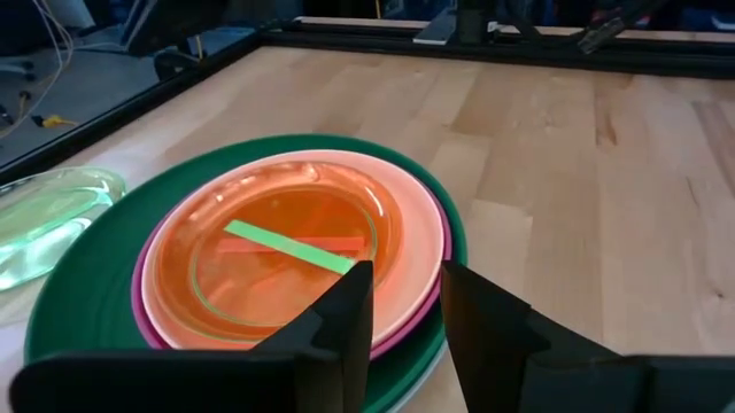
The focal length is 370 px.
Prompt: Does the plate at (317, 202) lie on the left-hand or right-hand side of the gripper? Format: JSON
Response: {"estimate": "left"}

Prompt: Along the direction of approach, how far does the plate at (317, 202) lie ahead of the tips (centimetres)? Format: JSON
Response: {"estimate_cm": 16.1}

